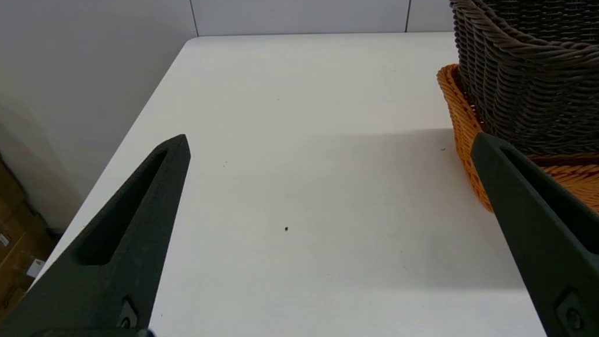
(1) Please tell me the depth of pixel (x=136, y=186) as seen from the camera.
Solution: about 9.6 centimeters
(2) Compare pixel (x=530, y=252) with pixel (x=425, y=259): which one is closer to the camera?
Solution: pixel (x=530, y=252)
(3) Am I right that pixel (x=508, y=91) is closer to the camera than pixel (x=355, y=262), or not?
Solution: yes
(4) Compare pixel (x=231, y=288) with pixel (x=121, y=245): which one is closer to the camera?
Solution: pixel (x=121, y=245)
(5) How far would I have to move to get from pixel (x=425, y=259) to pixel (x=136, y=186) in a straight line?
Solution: about 29.6 centimeters
